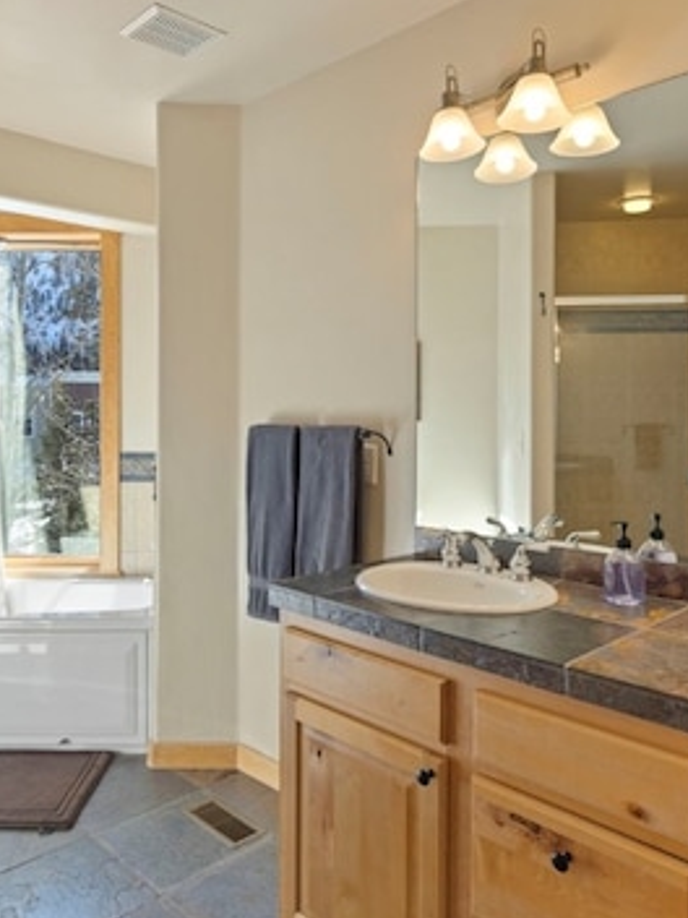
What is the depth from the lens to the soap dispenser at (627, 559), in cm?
156.1
